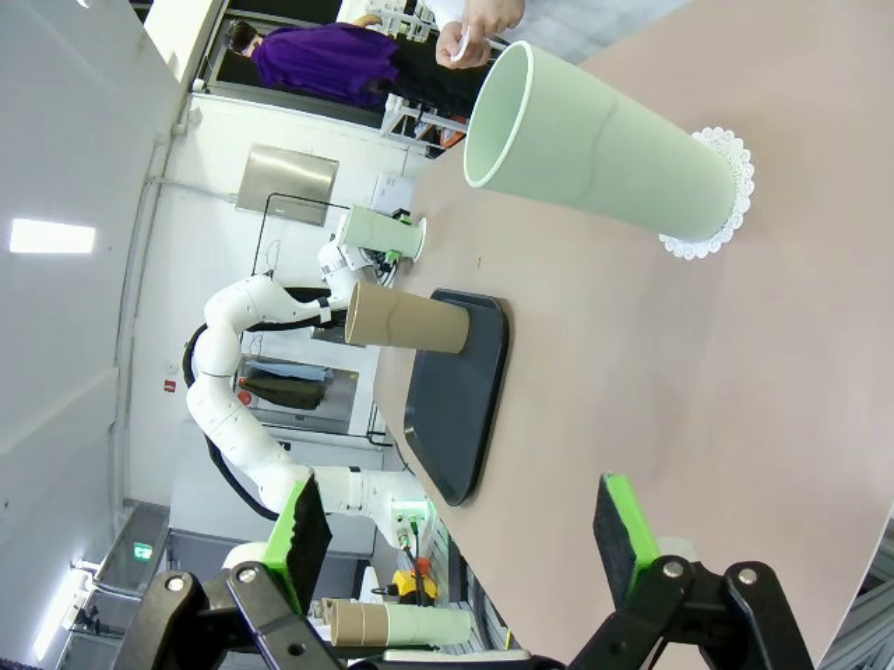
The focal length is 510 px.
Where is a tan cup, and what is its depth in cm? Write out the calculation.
Position in the image: (386, 317)
Opposite edges: (404, 346), (412, 295)
Span in the image = √((412 − 404)² + (346 − 295)²) = 52 px
Physical span ≈ 6.8 cm
Depth = focal length × physical span ÷ span in the image = 510 × 6.8 ÷ 52 = 66.7 cm
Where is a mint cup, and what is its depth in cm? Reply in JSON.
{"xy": [556, 138], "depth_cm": 22.9}
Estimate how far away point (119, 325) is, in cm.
357.1
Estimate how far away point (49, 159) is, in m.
1.961
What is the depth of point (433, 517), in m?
1.078
